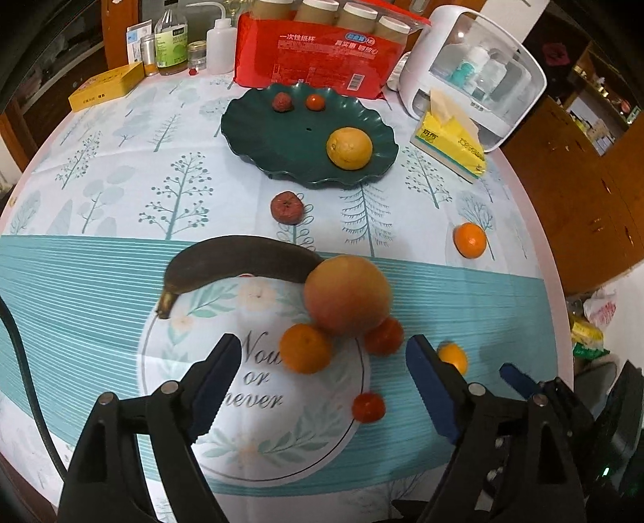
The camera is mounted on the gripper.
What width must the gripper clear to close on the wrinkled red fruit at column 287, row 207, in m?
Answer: Roughly 0.030 meters
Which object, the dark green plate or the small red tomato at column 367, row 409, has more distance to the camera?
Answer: The dark green plate
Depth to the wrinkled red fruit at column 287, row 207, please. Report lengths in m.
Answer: Roughly 0.221 meters
